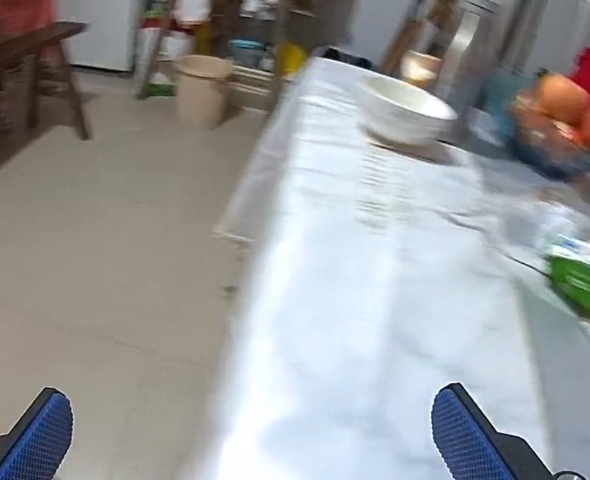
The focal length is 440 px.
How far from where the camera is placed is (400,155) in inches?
19.08

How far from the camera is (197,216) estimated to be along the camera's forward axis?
4.771 feet

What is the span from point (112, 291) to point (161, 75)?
1.371m

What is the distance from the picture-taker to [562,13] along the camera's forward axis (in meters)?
1.915

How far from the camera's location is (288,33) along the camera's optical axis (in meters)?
2.076

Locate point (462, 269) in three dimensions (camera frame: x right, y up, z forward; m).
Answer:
(0.137, -0.023, 0.345)

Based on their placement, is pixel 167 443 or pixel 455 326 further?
pixel 167 443

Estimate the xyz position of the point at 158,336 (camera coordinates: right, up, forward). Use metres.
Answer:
(-0.338, -0.239, 1.050)

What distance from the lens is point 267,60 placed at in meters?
2.114

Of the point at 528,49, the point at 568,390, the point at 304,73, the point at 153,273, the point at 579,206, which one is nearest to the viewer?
the point at 568,390

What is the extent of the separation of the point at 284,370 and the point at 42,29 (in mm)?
1722

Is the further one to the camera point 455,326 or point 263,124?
point 263,124

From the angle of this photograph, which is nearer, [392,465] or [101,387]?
[392,465]

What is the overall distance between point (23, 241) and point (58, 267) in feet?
0.558

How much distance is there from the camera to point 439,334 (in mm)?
282

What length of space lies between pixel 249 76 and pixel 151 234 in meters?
1.103

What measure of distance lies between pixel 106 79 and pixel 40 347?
174.5 cm

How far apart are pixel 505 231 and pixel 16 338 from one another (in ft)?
3.463

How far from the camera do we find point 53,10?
4.585 feet

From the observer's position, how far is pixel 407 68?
2.083 ft

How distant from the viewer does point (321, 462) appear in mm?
194

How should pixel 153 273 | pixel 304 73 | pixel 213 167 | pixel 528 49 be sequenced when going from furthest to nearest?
pixel 528 49 → pixel 213 167 → pixel 153 273 → pixel 304 73

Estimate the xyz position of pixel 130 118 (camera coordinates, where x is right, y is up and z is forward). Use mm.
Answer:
(-741, 567, 1880)
